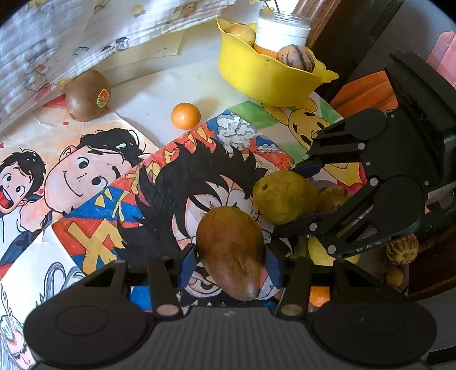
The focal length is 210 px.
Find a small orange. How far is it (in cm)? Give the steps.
Location: (185, 115)
Endpoints: (170, 116), (201, 116)
Size in pixels = 201 - 170 = 31 px
Real size: about 3.5 cm
Depth = focal length * real size / size in pixels = 210 * 3.5 / 31 = 23.7 cm
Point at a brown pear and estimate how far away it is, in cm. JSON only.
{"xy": [230, 250], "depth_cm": 13.5}
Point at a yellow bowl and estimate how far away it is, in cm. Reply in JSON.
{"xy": [256, 76], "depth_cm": 26.3}
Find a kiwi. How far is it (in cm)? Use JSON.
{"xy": [86, 95], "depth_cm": 17.1}
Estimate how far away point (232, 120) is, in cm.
27.8
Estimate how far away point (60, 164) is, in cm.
16.6
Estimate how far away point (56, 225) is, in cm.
13.1
